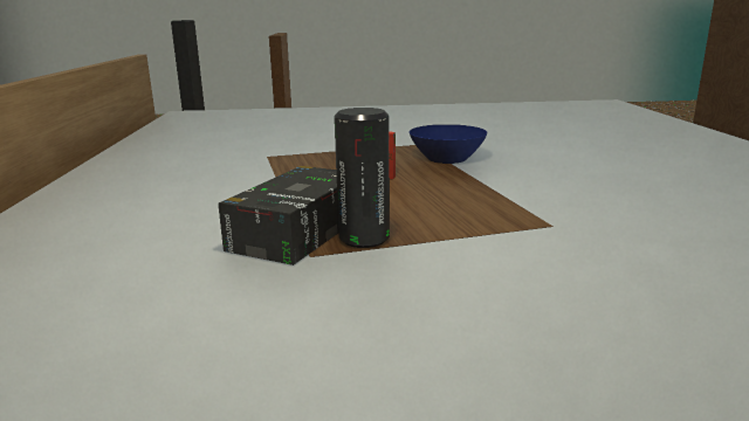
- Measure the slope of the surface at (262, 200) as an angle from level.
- 0°.
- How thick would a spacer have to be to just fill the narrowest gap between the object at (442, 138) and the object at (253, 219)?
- 0.229m.
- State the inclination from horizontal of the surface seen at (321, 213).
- 90°.
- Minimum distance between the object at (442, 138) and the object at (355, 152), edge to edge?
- 0.269m.
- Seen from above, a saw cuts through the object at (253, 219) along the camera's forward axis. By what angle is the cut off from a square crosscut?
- 65°.
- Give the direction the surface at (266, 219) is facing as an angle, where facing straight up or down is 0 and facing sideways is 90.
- 90°.
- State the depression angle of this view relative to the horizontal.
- 19°.
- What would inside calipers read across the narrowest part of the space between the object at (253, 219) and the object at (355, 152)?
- 0.006m.
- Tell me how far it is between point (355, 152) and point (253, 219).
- 0.115m.
